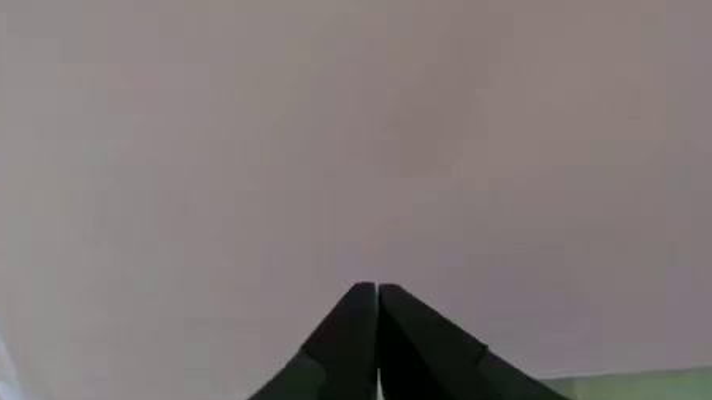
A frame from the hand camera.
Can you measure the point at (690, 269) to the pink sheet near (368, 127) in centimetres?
7.6 cm.
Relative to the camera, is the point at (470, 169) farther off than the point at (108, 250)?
No.
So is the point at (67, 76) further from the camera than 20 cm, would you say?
No.
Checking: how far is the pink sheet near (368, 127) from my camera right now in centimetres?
12.8 cm.
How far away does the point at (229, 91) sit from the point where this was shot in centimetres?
13.8 cm.
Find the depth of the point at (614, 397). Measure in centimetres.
11.1 cm.
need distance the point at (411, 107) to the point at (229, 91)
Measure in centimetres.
4.9 cm.
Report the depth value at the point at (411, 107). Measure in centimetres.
12.5 cm.
